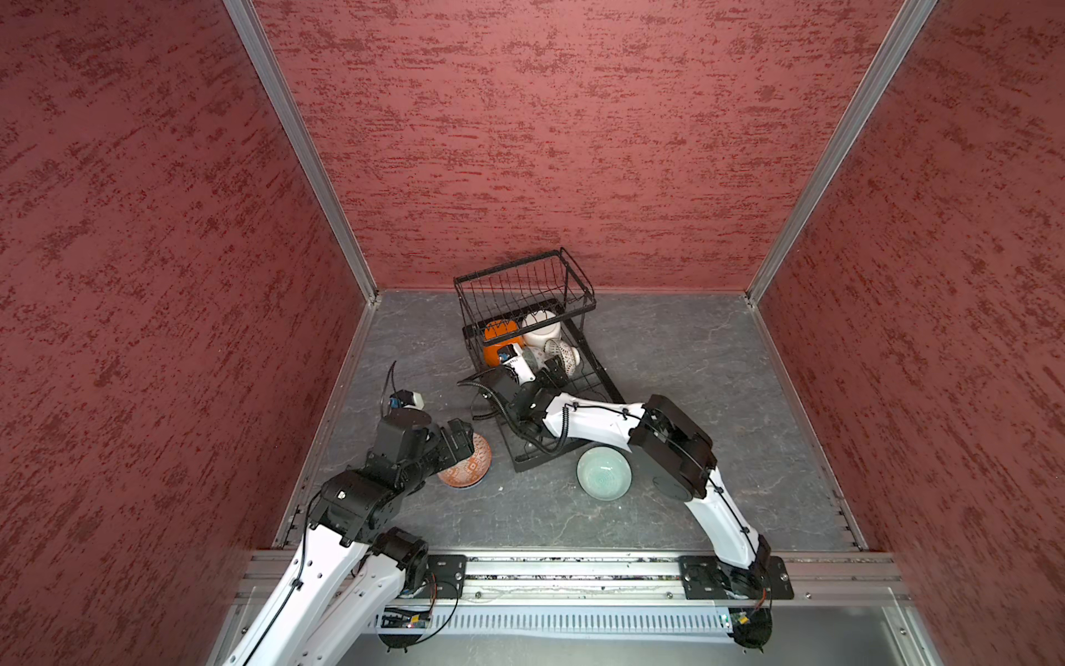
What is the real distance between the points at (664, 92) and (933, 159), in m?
0.491
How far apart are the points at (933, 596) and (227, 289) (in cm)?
134.3
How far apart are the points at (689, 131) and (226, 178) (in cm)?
91.7
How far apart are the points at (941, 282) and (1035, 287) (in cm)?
13.5
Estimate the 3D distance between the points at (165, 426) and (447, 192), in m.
0.718
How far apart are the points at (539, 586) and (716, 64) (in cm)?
105.9
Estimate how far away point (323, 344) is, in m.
1.024
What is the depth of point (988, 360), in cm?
61.0
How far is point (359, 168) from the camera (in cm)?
96.9
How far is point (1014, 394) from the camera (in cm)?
57.9
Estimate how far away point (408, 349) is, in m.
1.104
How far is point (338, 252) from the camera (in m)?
1.100
